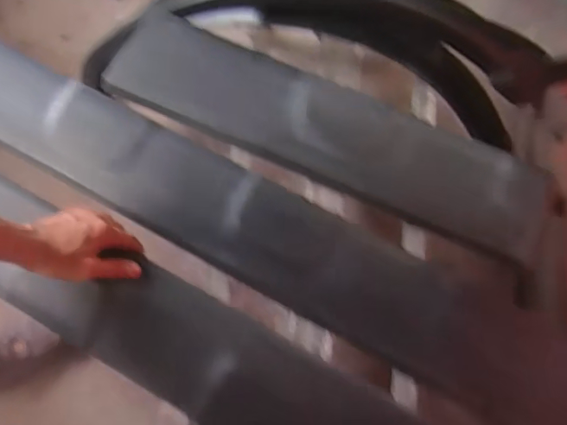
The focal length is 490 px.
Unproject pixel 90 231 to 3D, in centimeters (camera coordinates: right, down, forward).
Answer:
(-22.2, 2.2, 55.2)

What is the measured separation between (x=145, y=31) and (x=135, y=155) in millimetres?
182

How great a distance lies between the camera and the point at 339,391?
0.56 m

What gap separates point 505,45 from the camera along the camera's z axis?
69.8 centimetres

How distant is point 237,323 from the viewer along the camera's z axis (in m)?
0.57

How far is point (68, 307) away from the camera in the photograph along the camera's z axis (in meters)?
0.59

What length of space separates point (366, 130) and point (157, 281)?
1.087ft

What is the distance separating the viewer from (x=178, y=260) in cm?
63.1

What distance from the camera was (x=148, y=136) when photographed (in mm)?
645

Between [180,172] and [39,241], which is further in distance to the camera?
[180,172]

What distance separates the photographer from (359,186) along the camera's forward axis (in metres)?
0.65

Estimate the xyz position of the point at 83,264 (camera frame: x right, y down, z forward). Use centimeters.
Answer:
(-22.4, 5.8, 53.8)

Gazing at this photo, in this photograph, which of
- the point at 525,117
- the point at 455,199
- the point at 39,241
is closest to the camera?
the point at 39,241

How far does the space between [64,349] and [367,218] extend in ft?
1.99

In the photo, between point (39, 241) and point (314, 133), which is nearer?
point (39, 241)

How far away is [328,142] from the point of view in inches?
25.73

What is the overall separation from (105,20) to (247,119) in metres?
0.61

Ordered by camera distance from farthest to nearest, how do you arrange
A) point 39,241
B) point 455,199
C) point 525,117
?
point 525,117 > point 455,199 > point 39,241

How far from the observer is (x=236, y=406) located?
0.56 metres

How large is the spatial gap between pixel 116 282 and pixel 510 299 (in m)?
0.50

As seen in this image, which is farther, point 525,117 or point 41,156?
point 525,117

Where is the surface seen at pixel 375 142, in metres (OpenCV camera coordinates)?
(0.119, -0.091, 0.646)

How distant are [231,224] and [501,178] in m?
0.35
